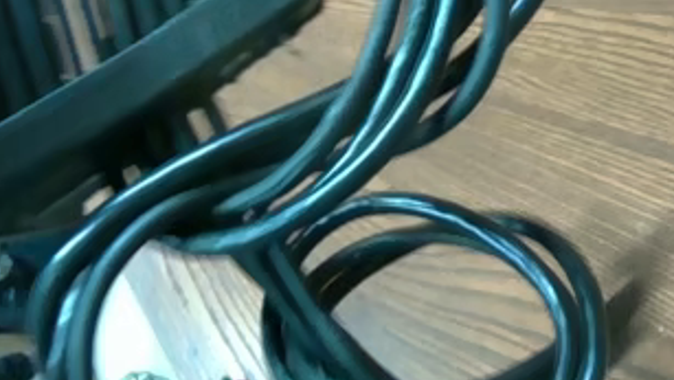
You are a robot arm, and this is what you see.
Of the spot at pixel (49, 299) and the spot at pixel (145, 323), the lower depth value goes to the spot at pixel (49, 299).
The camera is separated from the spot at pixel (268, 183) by 123 millimeters.
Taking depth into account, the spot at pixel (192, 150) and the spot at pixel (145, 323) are 732 millimeters apart.
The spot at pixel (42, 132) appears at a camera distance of 126 millimeters.
